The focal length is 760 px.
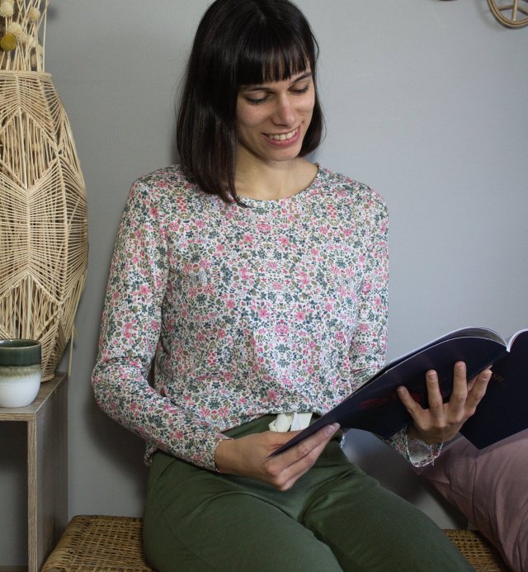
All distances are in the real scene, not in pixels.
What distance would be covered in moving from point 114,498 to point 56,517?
22 centimetres

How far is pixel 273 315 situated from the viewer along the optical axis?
1270 mm

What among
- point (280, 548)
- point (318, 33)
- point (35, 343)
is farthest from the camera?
point (318, 33)

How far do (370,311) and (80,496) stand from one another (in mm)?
740

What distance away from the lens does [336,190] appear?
1.42 meters

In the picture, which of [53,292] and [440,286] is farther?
[440,286]

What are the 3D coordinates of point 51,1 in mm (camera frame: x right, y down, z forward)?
(-413, -553, 1481)

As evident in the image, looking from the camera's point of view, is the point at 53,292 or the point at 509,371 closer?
the point at 509,371

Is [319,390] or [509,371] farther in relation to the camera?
[319,390]

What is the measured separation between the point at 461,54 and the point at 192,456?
3.21 ft

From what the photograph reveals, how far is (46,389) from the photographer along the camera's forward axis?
1371 millimetres

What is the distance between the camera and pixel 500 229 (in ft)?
5.28

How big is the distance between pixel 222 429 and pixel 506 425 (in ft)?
1.48

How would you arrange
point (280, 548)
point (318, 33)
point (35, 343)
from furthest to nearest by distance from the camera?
point (318, 33)
point (35, 343)
point (280, 548)

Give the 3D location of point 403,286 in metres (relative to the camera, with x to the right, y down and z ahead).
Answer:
(0.30, 0.00, 1.62)

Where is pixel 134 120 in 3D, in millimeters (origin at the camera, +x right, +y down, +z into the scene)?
(-258, -332, 1526)

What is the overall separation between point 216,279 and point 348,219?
284 mm

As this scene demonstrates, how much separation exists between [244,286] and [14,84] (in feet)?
1.68

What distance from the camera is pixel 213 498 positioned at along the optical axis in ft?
3.67

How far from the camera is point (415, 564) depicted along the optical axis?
1.02m

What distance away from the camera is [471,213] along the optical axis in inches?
62.9

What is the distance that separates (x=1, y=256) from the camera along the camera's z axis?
1.27 metres

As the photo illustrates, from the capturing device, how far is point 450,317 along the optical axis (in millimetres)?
1626
